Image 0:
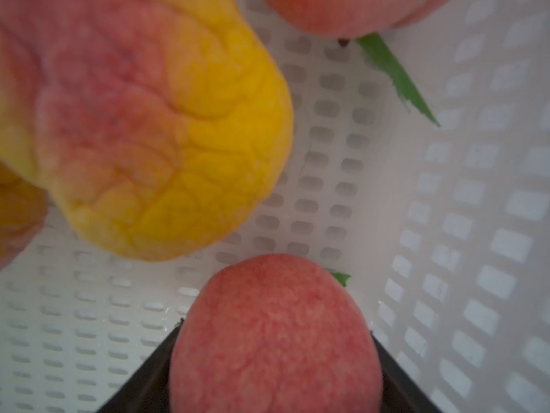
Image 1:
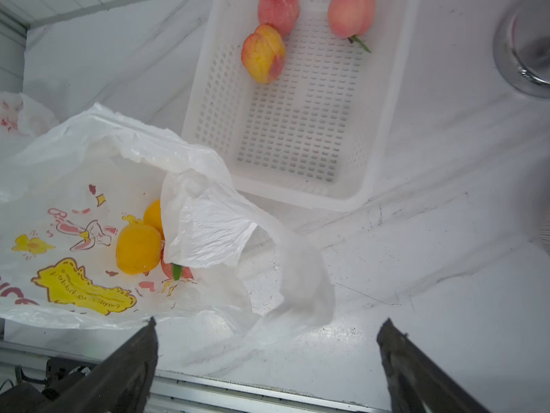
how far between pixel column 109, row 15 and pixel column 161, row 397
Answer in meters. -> ~0.764 meters
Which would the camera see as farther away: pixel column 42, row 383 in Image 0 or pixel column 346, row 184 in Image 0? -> pixel column 42, row 383 in Image 0
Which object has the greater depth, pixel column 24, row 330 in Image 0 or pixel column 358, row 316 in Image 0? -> pixel column 24, row 330 in Image 0
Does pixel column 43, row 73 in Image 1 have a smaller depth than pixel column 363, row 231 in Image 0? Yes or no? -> no
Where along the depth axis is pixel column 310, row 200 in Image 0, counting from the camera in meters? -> ~0.097 meters
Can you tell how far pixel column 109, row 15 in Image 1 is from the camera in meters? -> ~0.519 meters
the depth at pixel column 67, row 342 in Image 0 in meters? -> ~0.111 meters
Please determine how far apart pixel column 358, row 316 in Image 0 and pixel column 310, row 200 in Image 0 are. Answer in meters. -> ~0.046 meters
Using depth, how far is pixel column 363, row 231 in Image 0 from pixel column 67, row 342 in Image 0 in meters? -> ~0.150 meters
